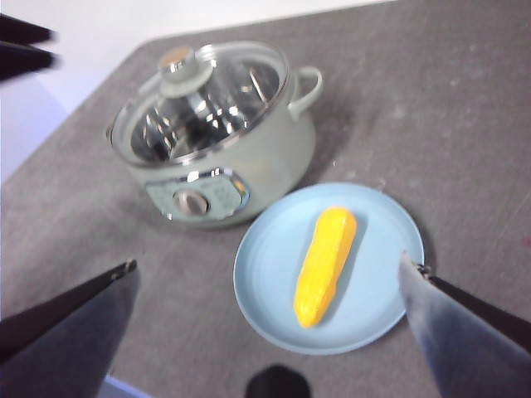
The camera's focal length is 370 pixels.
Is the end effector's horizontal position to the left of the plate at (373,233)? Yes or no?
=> Yes
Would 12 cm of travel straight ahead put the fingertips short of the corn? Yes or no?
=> Yes
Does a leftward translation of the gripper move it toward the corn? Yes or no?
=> No
